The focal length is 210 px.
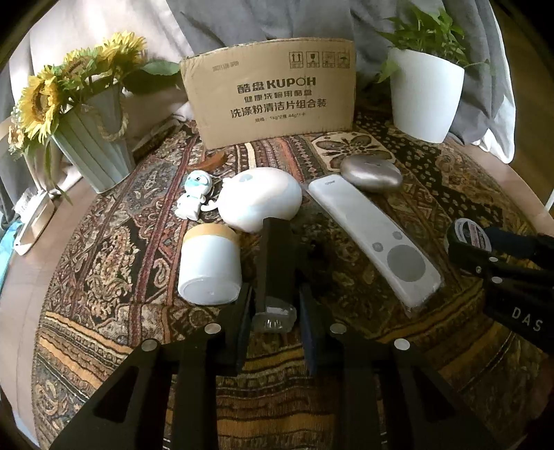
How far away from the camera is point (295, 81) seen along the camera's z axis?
8.70 inches

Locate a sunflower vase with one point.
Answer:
(93,145)

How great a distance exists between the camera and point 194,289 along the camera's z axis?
0.112m

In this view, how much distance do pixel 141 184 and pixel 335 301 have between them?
292 mm

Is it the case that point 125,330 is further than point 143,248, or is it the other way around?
point 143,248

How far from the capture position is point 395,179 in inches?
6.54

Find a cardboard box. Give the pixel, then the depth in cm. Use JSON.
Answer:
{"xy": [273, 90], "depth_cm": 22.9}

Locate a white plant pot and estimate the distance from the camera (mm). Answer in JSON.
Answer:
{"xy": [422, 97], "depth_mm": 211}

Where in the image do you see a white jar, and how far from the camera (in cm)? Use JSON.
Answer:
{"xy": [209, 266], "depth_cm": 11.1}

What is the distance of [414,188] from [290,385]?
0.211 meters

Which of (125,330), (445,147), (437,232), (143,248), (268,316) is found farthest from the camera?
(445,147)

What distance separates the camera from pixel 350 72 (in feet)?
0.690

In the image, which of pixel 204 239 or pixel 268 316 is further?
pixel 204 239

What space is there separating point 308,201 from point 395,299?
109 millimetres

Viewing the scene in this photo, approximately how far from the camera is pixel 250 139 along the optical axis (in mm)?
285

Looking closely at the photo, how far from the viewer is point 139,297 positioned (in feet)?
0.451

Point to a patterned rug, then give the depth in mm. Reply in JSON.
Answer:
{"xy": [103, 242], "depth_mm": 187}

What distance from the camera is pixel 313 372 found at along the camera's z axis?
0.061 metres

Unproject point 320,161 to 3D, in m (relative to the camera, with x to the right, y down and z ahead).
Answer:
(0.052, -0.086, 0.232)

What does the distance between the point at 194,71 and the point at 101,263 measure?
245 mm

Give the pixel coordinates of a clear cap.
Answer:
(276, 321)

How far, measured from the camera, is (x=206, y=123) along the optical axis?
0.253m

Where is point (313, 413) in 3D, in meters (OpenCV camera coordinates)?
(0.020, 0.090, 0.078)
